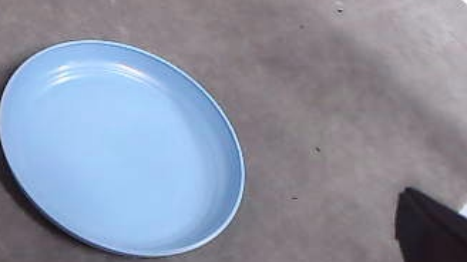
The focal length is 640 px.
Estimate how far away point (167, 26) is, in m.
0.652
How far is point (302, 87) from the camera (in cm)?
67.0
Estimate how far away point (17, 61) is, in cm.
53.6
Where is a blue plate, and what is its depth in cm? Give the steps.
Location: (123, 150)
Edge pixels: (13, 77), (229, 221)
Size in pixels = sqrt((229 - 13)^2 + (221 - 77)^2) = 260 px
Physical size ≈ 19.4 cm
Distance = focal length * physical size / size in pixels = 640 * 19.4 / 260 = 47.8 cm
